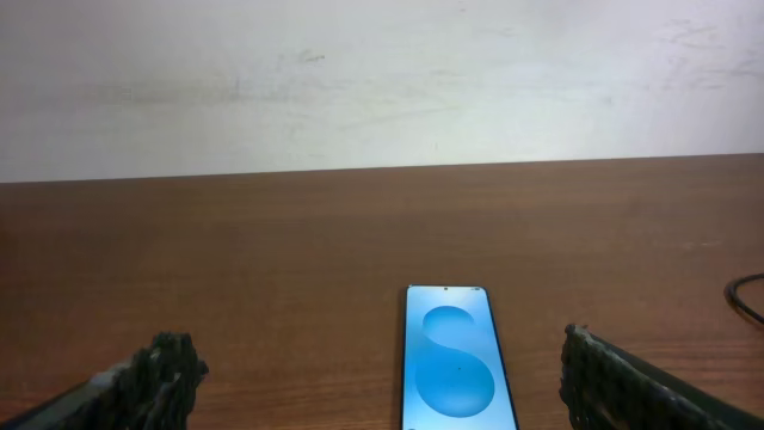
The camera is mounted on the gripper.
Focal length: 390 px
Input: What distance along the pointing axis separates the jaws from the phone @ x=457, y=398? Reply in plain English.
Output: 11.2 cm in the pointing direction.
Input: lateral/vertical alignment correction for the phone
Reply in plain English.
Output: Shift 5.2 cm to the right and 15.6 cm down.
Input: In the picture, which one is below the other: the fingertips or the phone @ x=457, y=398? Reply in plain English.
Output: The phone @ x=457, y=398 appears below the fingertips in the picture.
